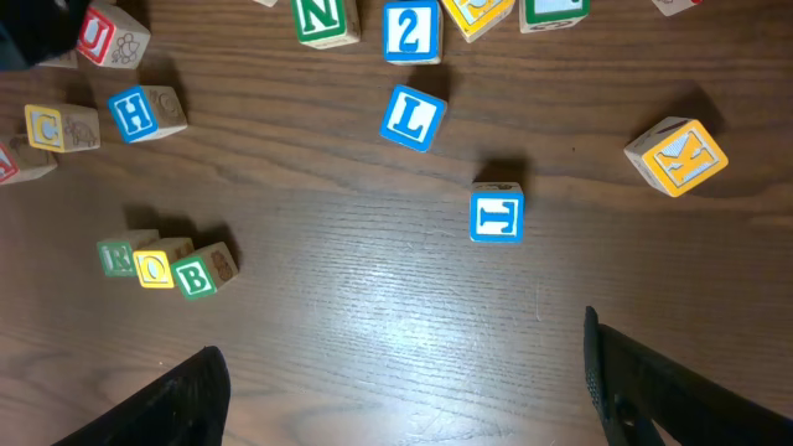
[request] If the image is rotated 180 degrees, which side of the cube seen at 675,155 does the blue block seen at 414,113 end up on: right or left?
[reply] right
[request] The arm nudges the blue block seen at 414,113 directly toward the yellow block seen at 42,118. In which image direction does the blue block seen at 414,113 move, left or right?
[reply] left
[request] Suppose the yellow block seen at 42,118 gets packed so it sits right over the cube seen at 675,155. In the photo, does the yellow block seen at 42,118 move left or right?
[reply] right
